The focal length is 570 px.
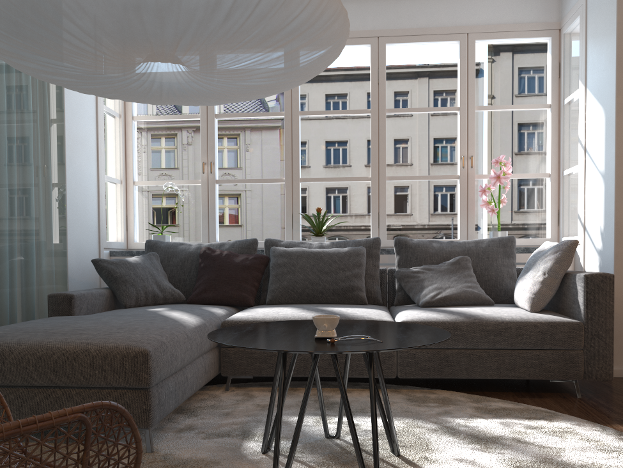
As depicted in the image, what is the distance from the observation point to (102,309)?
3.40 metres

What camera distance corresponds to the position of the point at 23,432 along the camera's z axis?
3.21ft

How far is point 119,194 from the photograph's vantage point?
69.5 feet

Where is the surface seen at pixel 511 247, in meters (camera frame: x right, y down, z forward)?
(1.35, 0.09, 3.82)

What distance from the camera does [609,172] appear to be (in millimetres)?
3532

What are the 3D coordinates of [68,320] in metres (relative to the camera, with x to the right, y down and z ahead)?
(-1.19, 0.42, 2.73)

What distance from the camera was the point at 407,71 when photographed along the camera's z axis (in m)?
57.9

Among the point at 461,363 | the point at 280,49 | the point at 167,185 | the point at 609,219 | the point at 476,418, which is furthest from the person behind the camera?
the point at 167,185

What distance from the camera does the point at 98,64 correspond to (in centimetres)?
211

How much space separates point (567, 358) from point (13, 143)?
321 centimetres

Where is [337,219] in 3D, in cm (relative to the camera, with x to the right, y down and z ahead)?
(278, -149, 6017)

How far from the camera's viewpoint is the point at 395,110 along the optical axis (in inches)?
179

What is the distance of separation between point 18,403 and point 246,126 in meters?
61.1

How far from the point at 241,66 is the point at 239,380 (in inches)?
76.6

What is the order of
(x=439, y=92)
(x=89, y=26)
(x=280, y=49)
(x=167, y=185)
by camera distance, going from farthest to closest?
(x=439, y=92) → (x=167, y=185) → (x=280, y=49) → (x=89, y=26)

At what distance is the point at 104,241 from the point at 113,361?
2.39 meters

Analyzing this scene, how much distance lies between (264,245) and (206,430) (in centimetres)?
184

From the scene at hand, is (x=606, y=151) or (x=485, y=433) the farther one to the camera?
(x=606, y=151)

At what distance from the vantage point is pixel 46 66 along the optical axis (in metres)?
2.19

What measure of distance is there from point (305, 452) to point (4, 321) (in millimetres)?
1957

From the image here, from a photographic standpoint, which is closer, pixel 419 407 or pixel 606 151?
pixel 419 407

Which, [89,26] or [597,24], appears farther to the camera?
[597,24]

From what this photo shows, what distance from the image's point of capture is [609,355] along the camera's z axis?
2.86 meters
